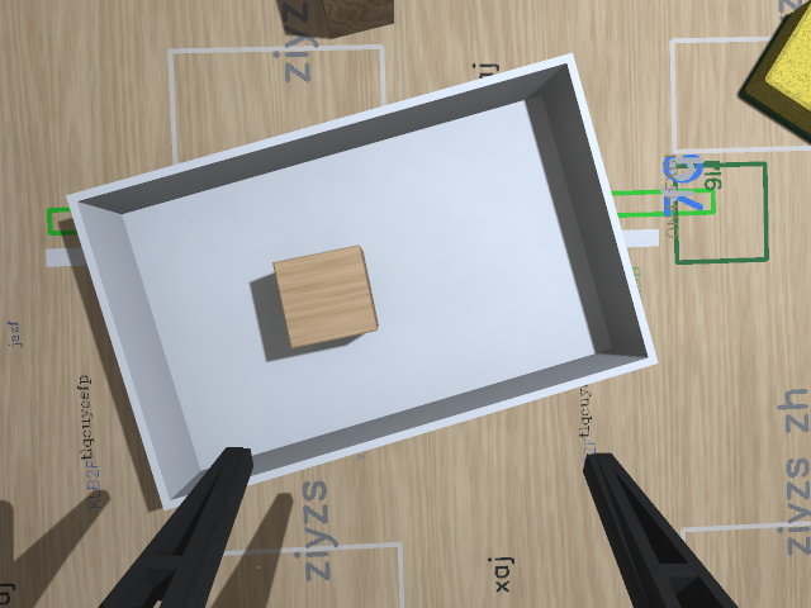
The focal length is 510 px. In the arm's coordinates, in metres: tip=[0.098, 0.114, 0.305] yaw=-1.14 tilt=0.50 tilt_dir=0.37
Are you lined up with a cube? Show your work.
Cube: at (326, 295)
Spot straight below the gripper: (398, 347)
Offset right in the picture ≈ -0.044 m
Offset up in the picture ≈ 0.037 m
Picture right, in the arm's axes = (cos(yaw), sin(yaw)) = (cos(-1.14), sin(-1.14)) = (0.418, -0.909)
Picture up, in the arm's axes = (-sin(yaw), cos(yaw)) = (0.909, 0.418)
Move = offset right × picture right + offset up × picture up = -0.044 × (0.418, -0.909) + 0.037 × (0.909, 0.418) = (0.015, 0.055) m
Target = tip + move = (0.098, 0.114) + (0.015, 0.055) = (0.113, 0.169) m
Length of the move = √(0.015² + 0.055²) = 0.057 m
Lined up (within 0.02 m)? 0.057 ≥ 0.02, so no
